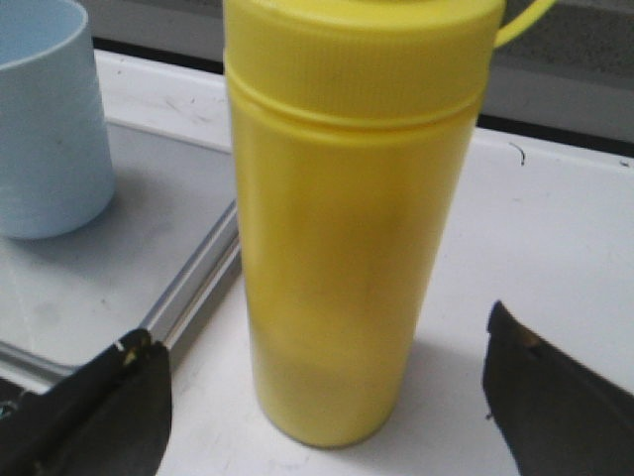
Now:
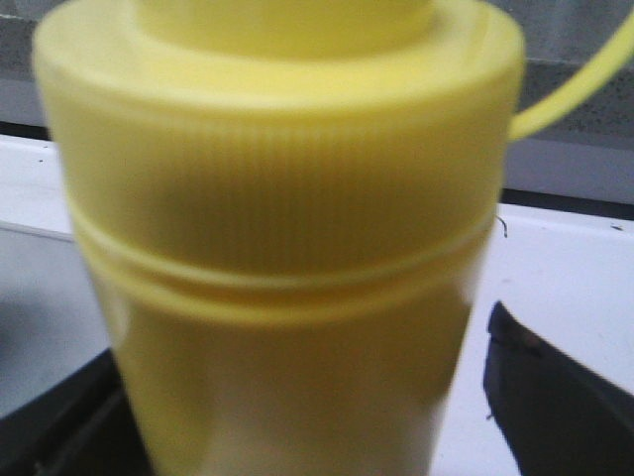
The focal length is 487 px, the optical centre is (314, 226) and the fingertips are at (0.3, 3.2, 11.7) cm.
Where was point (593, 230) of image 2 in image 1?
[602, 165]
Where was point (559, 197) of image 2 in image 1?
[581, 135]
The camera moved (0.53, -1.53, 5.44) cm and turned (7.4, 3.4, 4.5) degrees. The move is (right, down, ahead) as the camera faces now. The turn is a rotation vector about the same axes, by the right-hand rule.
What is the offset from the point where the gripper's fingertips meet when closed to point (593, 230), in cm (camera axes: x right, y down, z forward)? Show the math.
Match in image 1: (602, 165)
Lens distortion: small
Corrected for the turn = (602, 165) rotated by (-7.4, -3.4, -4.5) degrees = (559, 209)
Parallax in x = 559 - 593 = -34 px
Pixels from centre = 559 - 314 = 245 px
Depth = (focal length * move right - pixels from centre * move ahead) / parallax = (487 * 0.53 - 245 * 5.44) / (-34) = (258.11 - 1332.8) / (-34) = -1074.69 / (-34) = 31.6 cm
Right of the camera ≈ 18.0 cm
Down from the camera ≈ 0.3 cm
From the fingertips = (right, down, depth) - fingertips = (18.0, 0.3, 31.6) - (0.3, 3.2, 11.7) = (17.7, -2.9, 19.9) cm
Between the fingers? no
